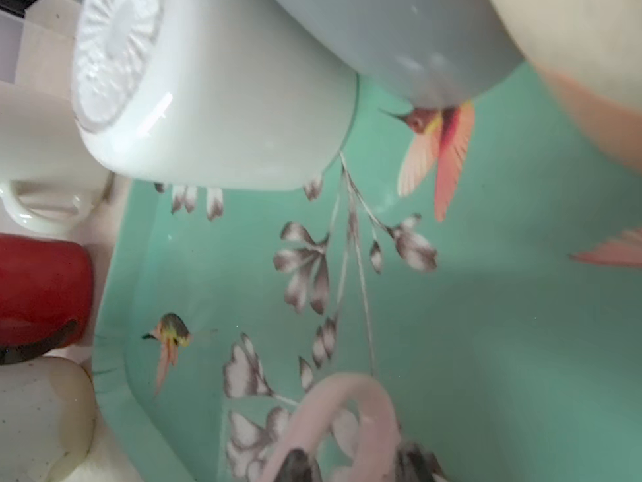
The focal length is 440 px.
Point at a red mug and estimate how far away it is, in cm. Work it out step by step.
Pixel: (9, 298)
Edges: (4, 364), (17, 235)
Size in pixels = √((17 − 4)² + (364 − 235)²) = 130 px
Actual size ≈ 9.1 cm
Depth = focal length × actual size / size in pixels = 440 × 9.1 / 130 = 30.8 cm
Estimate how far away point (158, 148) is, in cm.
15.3
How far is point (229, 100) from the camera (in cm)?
15.2
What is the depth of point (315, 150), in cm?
19.5
